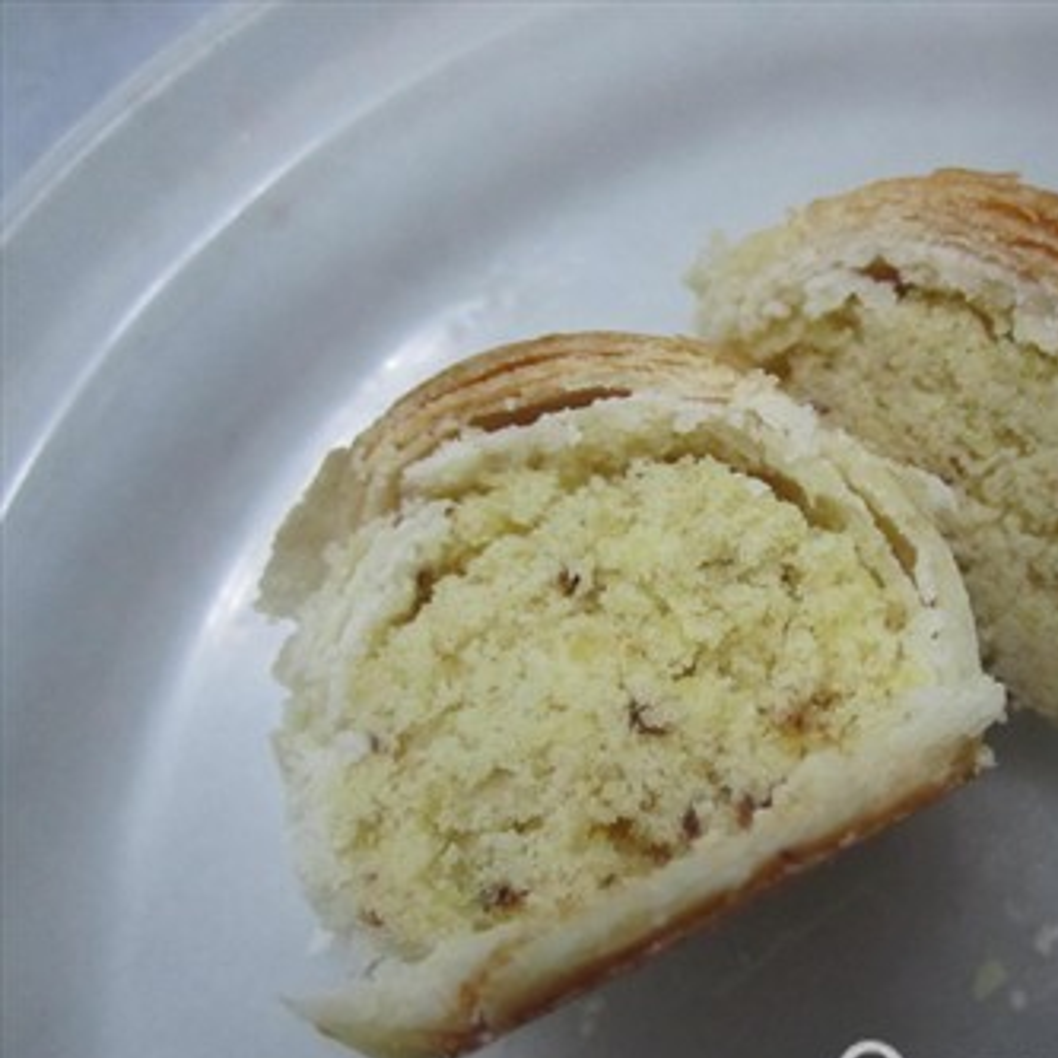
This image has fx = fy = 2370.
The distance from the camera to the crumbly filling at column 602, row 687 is 160mm.
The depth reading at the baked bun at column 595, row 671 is 161mm.
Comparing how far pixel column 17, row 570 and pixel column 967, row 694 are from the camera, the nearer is pixel column 967, row 694.
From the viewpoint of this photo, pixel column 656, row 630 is 162mm away.
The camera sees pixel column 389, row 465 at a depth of 165mm.
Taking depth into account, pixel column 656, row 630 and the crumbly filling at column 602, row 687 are 5mm apart.
